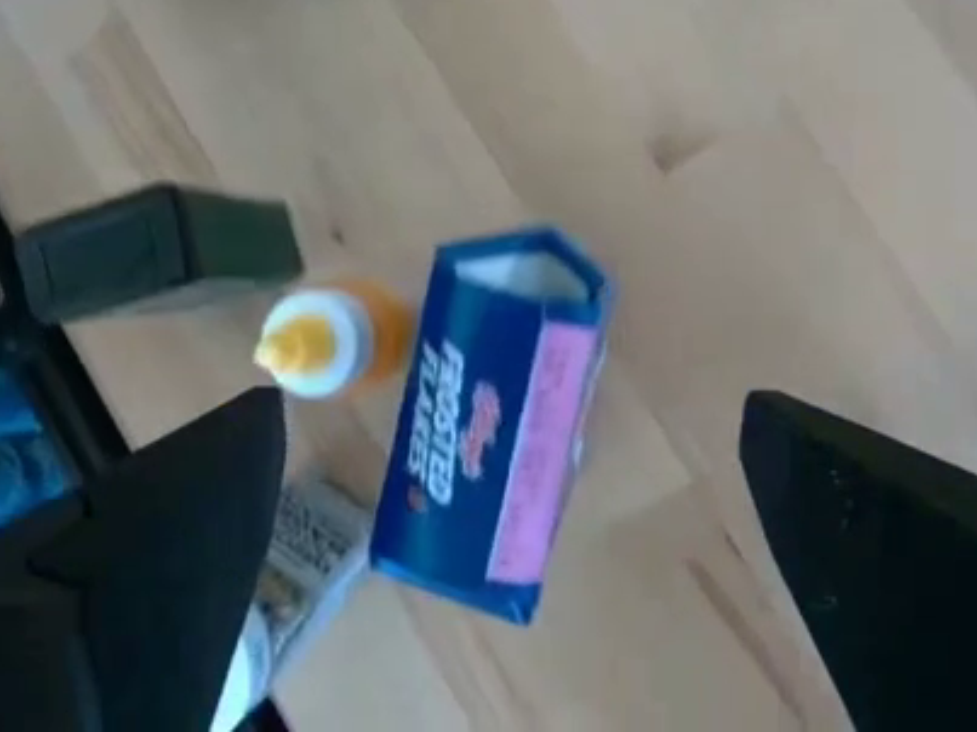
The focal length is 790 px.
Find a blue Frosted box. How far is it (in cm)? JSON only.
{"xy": [517, 304], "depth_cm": 15.5}
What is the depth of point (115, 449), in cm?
32.7
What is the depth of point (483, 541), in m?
0.159
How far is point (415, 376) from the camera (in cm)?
16.7
